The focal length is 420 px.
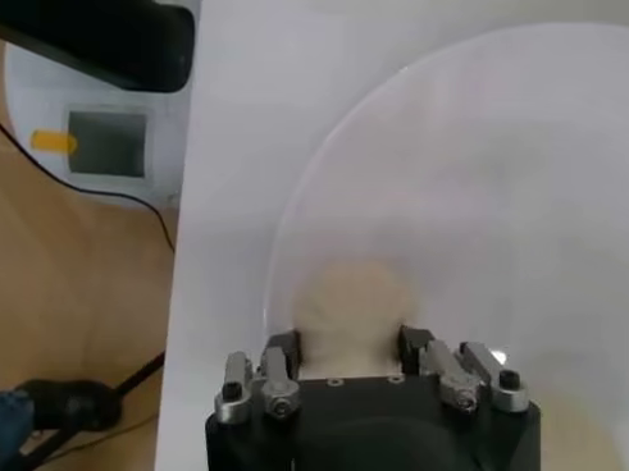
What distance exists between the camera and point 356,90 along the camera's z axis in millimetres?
259

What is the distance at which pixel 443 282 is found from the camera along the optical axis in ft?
0.79

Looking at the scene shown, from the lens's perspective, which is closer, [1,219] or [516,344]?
[516,344]

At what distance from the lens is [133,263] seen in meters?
1.07

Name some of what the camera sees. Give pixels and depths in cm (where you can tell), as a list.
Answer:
- cream baozi [351, 300]
- plate [530, 193]: 23.7 cm

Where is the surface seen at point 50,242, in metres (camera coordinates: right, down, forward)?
(-0.682, 0.019, 1.107)

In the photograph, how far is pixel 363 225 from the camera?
0.795ft

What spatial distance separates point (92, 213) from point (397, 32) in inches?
40.87

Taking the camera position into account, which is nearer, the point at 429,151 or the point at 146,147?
the point at 429,151

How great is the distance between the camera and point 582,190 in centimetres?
23.3

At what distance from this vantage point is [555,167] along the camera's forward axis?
235mm

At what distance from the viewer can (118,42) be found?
2.377ft

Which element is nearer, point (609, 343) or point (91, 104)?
point (609, 343)

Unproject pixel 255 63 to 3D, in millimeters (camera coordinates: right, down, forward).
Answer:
(-37, -108, 268)

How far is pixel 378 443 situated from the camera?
125 millimetres

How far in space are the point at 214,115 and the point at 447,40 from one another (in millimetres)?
151

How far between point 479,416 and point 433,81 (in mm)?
177

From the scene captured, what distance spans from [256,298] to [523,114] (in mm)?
188
